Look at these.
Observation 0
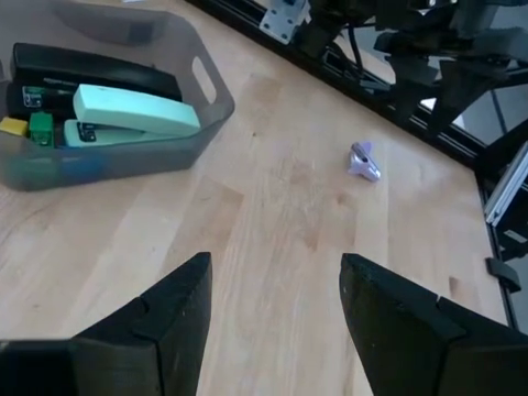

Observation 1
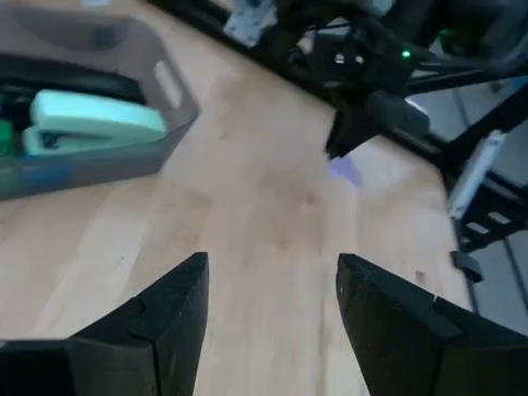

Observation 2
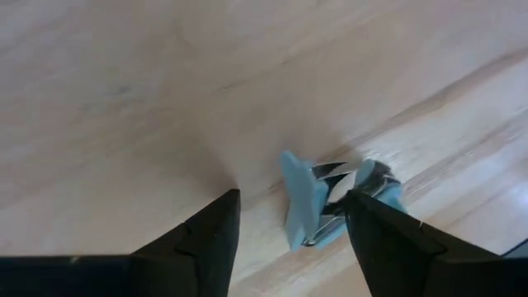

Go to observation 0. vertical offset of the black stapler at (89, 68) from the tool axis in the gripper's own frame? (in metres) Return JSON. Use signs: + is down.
{"down_m": -0.059}

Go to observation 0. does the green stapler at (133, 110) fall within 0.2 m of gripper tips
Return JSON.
{"answer": false}

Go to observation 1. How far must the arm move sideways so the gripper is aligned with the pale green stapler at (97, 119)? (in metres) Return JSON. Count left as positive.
{"left_m": 0.128}

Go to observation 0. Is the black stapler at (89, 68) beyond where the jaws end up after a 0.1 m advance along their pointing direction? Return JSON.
{"answer": true}

